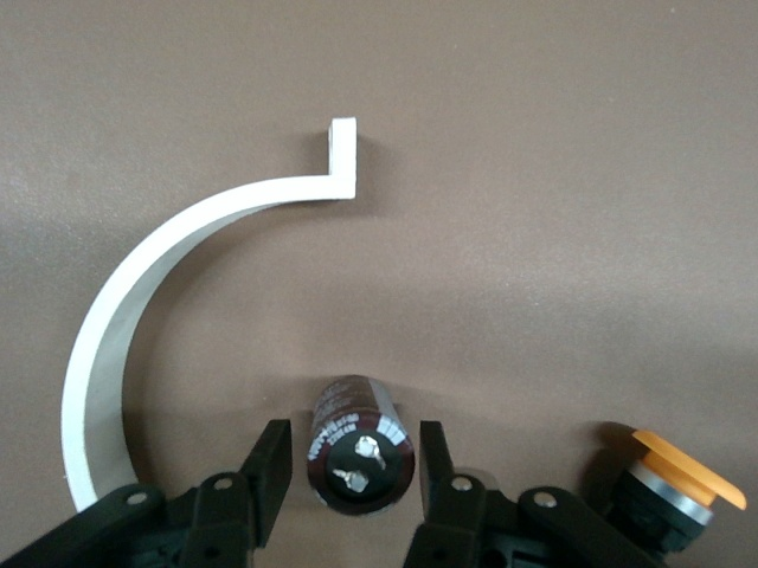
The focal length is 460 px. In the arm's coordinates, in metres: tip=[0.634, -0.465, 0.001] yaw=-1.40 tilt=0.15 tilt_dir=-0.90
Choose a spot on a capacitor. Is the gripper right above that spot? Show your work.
Capacitor: pixel (355, 440)
Where the gripper would land: (353, 462)
Offset right in the picture ≈ -0.002 m
Offset up in the picture ≈ 0.023 m
Picture right, in the arm's axes = (cos(yaw), sin(yaw)) = (cos(-1.40), sin(-1.40)) = (0.170, -0.985)
Picture up, in the arm's axes = (-sin(yaw), cos(yaw)) = (0.985, 0.170)
Move = offset right × picture right + offset up × picture up = -0.002 × (0.170, -0.985) + 0.023 × (0.985, 0.170) = (0.022, 0.006) m
Target = tip + move = (0.634, -0.465) + (0.022, 0.006) = (0.656, -0.459) m
Length of the move = √(0.022² + 0.006²) = 0.023 m
Lined up (within 0.02 m)? 0.023 ≥ 0.02, so no
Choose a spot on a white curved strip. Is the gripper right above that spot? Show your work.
White curved strip: pixel (132, 296)
Where the gripper would land: (353, 462)
Offset right in the picture ≈ -0.067 m
Offset up in the picture ≈ 0.062 m
Picture right, in the arm's axes = (cos(yaw), sin(yaw)) = (cos(-1.40), sin(-1.40)) = (0.170, -0.985)
Picture up, in the arm's axes = (-sin(yaw), cos(yaw)) = (0.985, 0.170)
Move = offset right × picture right + offset up × picture up = -0.067 × (0.170, -0.985) + 0.062 × (0.985, 0.170) = (0.050, 0.077) m
Target = tip + move = (0.634, -0.465) + (0.050, 0.077) = (0.684, -0.388) m
Length of the move = √(0.050² + 0.077²) = 0.092 m
Lined up (within 0.02 m)? 0.092 ≥ 0.02, so no
